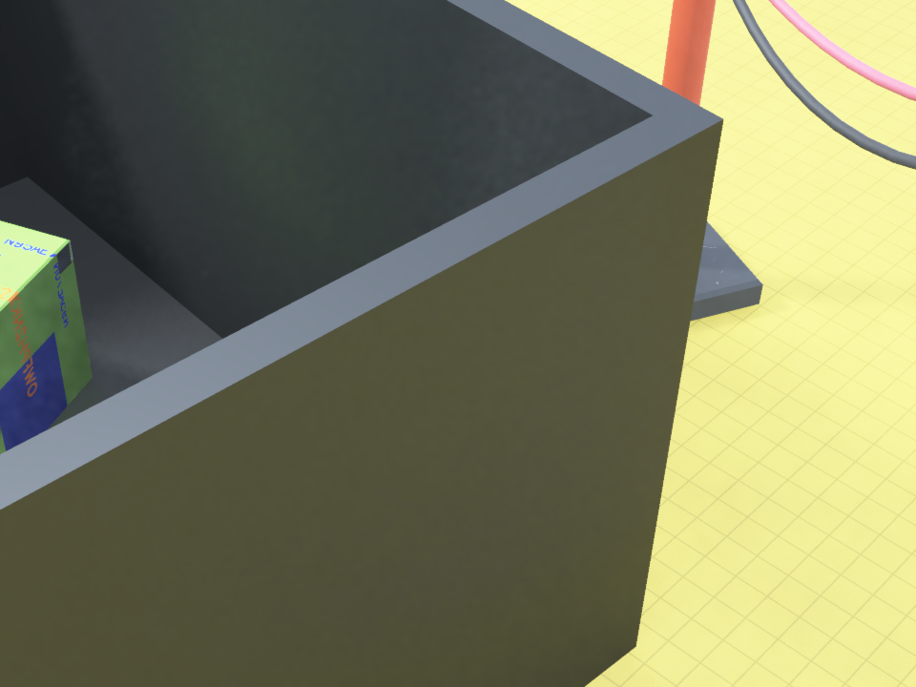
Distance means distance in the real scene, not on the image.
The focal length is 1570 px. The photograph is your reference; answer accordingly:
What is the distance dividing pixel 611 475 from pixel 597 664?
97mm

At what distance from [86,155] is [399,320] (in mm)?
378

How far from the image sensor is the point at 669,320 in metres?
0.448

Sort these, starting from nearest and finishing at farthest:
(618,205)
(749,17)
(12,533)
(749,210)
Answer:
(12,533) → (618,205) → (749,17) → (749,210)

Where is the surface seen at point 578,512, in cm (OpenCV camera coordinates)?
(3.6, 5.1, 47.0)

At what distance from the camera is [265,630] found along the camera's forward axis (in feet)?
1.261

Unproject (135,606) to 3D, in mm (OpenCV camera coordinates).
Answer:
(-71, 58, 343)

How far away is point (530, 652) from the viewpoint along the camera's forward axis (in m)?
0.496

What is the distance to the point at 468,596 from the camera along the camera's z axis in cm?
44.9

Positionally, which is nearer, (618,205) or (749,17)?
(618,205)

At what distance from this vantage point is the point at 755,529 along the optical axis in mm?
600

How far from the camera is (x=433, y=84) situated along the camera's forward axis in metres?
0.479

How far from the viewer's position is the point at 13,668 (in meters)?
0.325

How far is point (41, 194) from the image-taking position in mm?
747

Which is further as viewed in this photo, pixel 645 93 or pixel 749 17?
pixel 749 17

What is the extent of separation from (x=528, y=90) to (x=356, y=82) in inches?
3.30

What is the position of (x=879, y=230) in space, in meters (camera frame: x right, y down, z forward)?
(0.202, -0.054, 0.751)

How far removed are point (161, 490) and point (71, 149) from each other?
0.409 metres

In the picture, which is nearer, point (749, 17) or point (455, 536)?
point (455, 536)

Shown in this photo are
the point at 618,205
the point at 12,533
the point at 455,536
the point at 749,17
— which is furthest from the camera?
the point at 749,17

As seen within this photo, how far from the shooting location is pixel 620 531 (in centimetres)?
49.8

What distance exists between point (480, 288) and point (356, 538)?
7.1cm

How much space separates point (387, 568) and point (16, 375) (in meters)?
0.239
